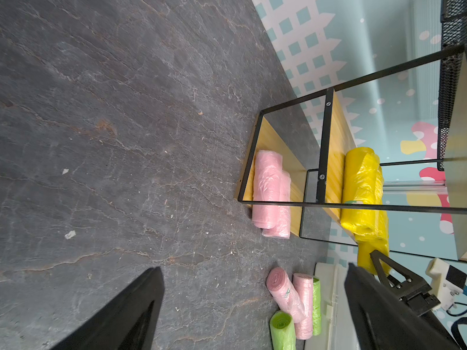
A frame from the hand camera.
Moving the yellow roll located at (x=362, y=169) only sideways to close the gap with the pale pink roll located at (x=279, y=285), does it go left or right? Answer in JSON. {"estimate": "left"}
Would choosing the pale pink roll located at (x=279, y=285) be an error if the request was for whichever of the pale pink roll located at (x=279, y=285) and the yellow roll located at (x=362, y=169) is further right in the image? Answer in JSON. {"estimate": "yes"}
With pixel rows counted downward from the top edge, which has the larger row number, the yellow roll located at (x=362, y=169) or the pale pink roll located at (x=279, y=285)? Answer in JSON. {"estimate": "the pale pink roll"}
